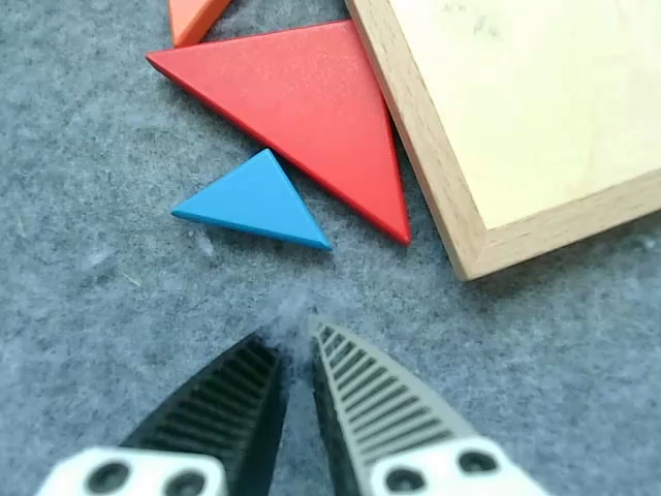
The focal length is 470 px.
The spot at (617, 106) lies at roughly 13 centimeters from the camera.
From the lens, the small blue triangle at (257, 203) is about 13 centimeters away.
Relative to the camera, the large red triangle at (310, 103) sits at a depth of 13 centimeters.
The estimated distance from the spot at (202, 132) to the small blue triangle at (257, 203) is 3 centimeters.
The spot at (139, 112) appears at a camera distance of 15 centimeters.
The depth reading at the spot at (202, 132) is 15 centimeters.
